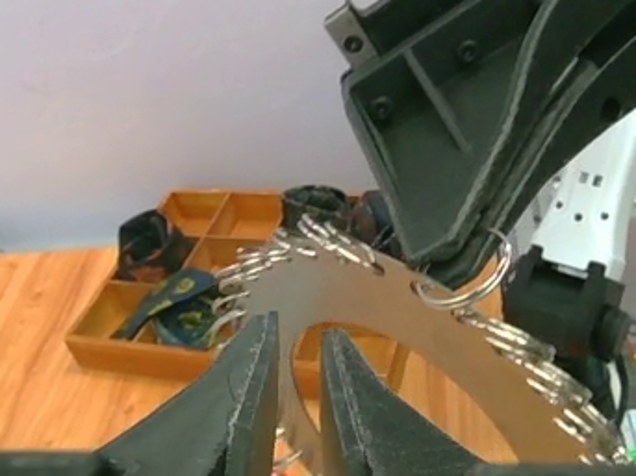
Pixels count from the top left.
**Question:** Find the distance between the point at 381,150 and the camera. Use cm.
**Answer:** 20.9 centimetres.

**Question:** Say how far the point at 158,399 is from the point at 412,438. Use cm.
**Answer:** 67.0 centimetres.

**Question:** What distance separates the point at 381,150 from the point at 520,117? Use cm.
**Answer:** 4.3 centimetres.

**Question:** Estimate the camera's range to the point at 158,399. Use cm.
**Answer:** 71.9 centimetres.

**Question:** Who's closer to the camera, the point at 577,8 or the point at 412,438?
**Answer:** The point at 412,438.

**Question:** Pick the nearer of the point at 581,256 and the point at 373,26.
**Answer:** The point at 373,26.

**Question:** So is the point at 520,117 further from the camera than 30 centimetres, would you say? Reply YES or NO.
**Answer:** NO.

